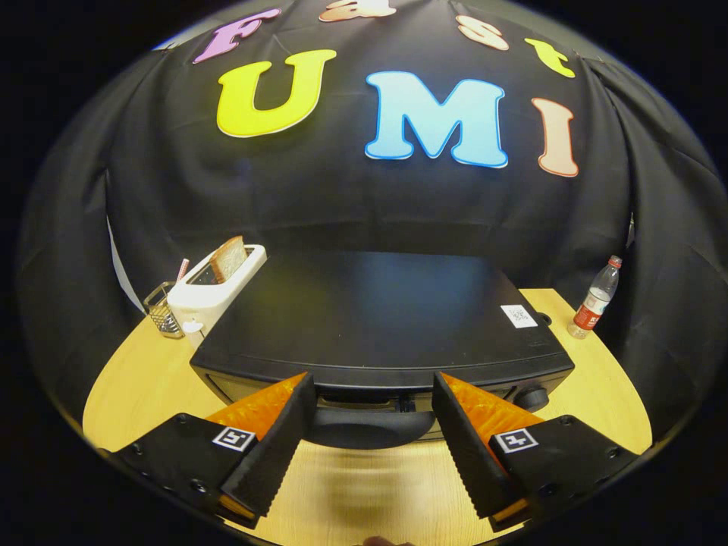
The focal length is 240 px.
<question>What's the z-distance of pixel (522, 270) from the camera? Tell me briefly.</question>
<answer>The z-distance from the camera to pixel (522, 270) is 61.5 cm.</answer>
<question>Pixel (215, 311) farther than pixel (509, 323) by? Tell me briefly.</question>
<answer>Along the optical axis, pixel (215, 311) is offset behind pixel (509, 323) by 7.7 cm.</answer>
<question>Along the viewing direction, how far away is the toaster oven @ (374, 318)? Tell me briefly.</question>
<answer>From where the picture was taken, the toaster oven @ (374, 318) is about 20.6 cm away.</answer>
